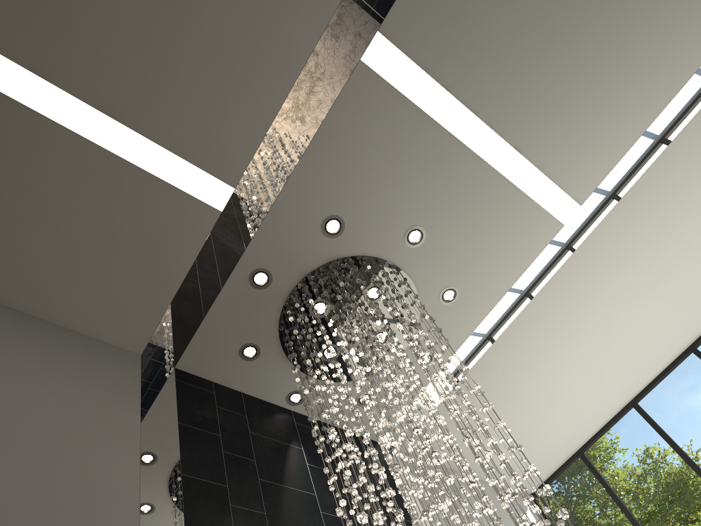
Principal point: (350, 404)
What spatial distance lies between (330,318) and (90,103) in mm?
2371

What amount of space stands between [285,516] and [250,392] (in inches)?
57.3

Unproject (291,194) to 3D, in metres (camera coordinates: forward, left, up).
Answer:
(4.41, 0.44, 1.57)

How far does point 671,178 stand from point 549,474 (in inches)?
148

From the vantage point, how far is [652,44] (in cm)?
439

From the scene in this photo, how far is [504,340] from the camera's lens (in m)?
5.89

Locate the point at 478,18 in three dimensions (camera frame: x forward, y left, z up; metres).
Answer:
(3.98, -0.87, 2.60)

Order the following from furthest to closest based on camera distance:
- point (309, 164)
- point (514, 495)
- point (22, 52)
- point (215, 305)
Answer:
point (215, 305) > point (309, 164) > point (22, 52) > point (514, 495)

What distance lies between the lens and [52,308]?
14.8 feet

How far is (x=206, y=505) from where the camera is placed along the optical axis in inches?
161

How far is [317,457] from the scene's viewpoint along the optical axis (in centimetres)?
540

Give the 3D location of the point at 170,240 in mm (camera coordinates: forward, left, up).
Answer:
(4394, 1338, 1226)

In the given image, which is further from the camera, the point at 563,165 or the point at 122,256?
the point at 563,165

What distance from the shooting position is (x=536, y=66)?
4.28 metres

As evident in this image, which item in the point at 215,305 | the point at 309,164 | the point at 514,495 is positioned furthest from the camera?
the point at 215,305

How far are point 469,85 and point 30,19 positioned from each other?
282 cm

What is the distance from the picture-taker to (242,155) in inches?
163

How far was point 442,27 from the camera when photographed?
13.0 ft

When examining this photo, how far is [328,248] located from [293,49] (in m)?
1.42

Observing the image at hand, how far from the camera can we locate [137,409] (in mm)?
4405

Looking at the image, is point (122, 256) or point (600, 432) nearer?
point (122, 256)

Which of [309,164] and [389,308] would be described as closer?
[309,164]

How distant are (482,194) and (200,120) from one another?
7.40ft
